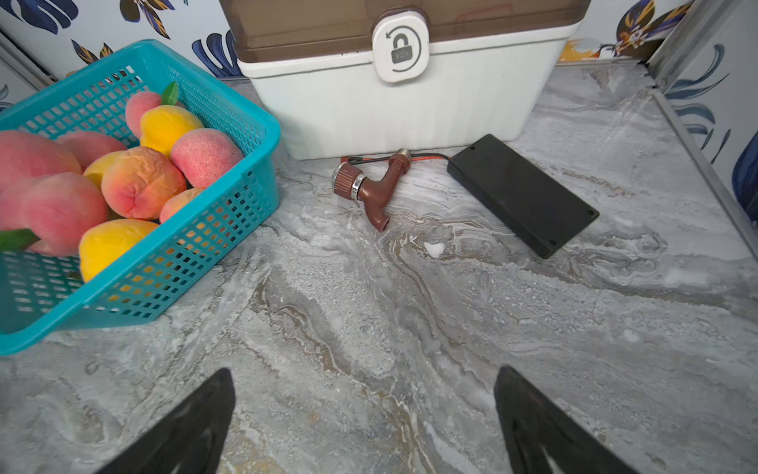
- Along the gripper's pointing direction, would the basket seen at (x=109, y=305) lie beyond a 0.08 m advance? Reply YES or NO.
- YES
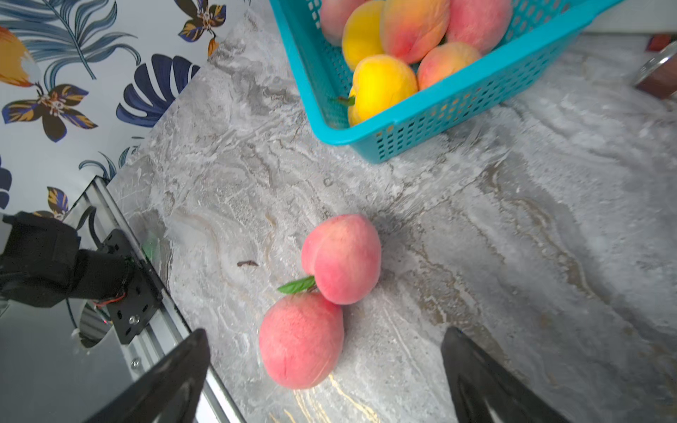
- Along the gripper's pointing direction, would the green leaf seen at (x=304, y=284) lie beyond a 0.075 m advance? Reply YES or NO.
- YES
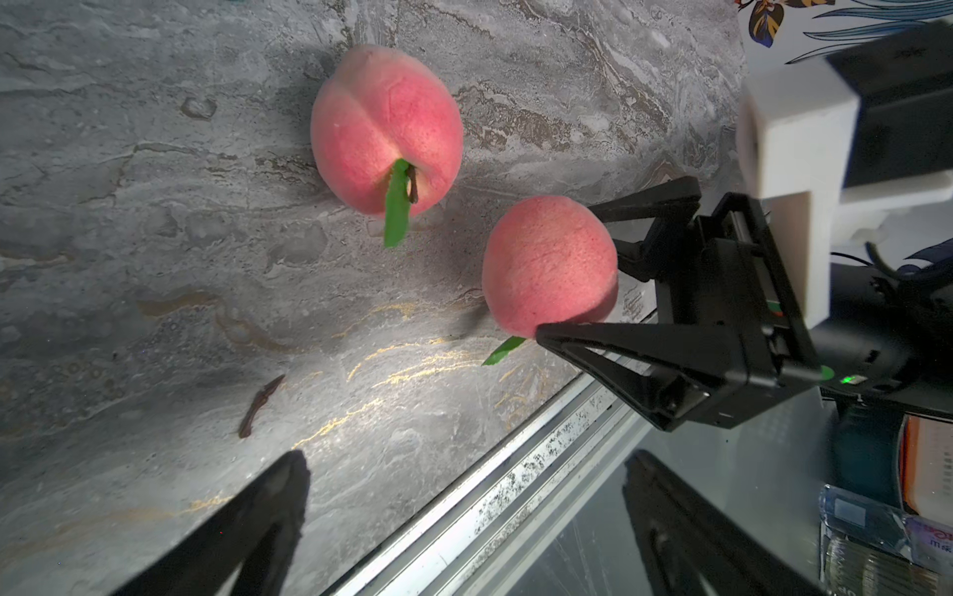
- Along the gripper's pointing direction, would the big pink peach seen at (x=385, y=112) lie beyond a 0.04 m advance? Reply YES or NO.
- YES
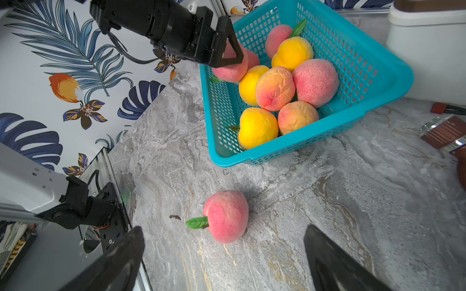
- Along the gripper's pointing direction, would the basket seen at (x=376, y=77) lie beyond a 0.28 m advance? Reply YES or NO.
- NO
